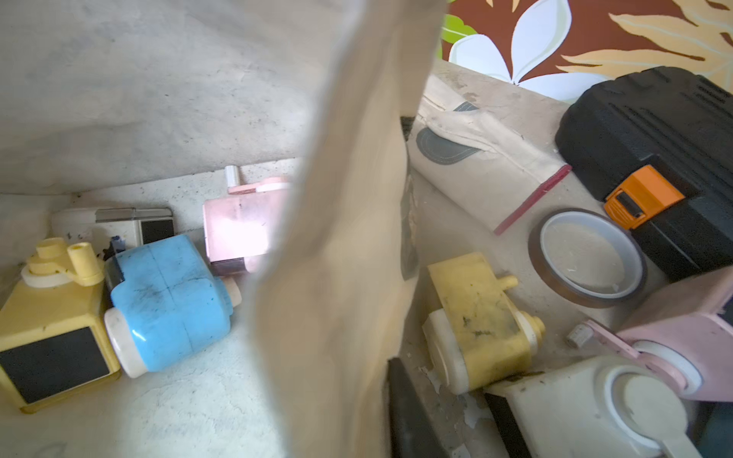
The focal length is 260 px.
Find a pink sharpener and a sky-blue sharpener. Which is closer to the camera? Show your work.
Pink sharpener: at (241, 226), depth ≈ 21.3 cm
Sky-blue sharpener: at (166, 302), depth ≈ 17.8 cm
Depths: 17.8 < 21.3
Closer: sky-blue sharpener
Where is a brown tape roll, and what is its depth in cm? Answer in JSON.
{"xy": [587, 258], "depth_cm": 24.7}
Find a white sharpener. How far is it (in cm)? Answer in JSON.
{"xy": [91, 226], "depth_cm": 21.6}
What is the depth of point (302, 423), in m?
0.06
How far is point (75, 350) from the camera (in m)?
0.16
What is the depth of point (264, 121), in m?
0.20
